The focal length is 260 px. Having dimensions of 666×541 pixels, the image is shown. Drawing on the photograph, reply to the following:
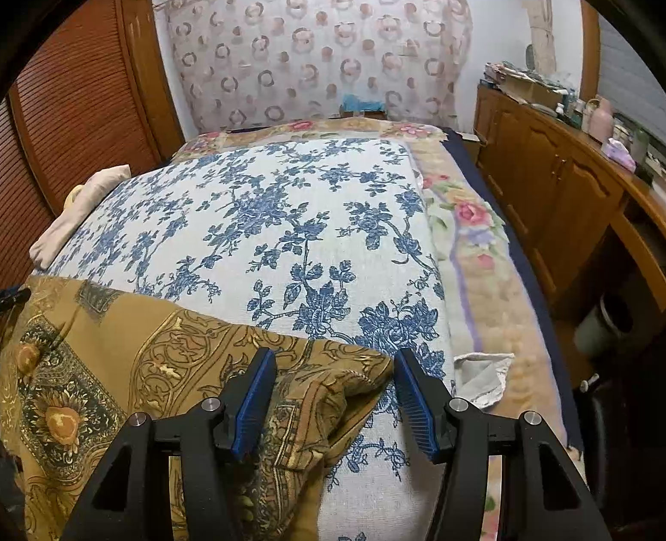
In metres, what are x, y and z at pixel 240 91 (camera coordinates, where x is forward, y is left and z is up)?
(1.668, 0.724, 1.427)

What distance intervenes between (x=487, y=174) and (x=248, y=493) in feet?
6.55

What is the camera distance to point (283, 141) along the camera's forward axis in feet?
3.69

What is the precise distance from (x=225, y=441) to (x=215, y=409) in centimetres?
1.3

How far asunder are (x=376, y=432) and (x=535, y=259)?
135.9cm

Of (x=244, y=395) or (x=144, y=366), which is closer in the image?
(x=244, y=395)

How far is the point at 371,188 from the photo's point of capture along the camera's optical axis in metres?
0.26

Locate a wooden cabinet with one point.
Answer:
[564,187]

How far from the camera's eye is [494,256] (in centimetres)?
52.9

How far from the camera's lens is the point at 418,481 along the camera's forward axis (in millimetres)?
88

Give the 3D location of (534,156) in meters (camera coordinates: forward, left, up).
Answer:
(0.934, -0.968, 0.573)

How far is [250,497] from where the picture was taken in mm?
71

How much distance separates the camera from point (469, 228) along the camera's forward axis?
1.972 ft

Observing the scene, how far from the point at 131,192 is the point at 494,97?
6.170 ft

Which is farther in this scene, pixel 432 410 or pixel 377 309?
pixel 377 309

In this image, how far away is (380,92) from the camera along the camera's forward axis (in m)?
1.60

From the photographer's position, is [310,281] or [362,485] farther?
[310,281]

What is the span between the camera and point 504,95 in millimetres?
1080
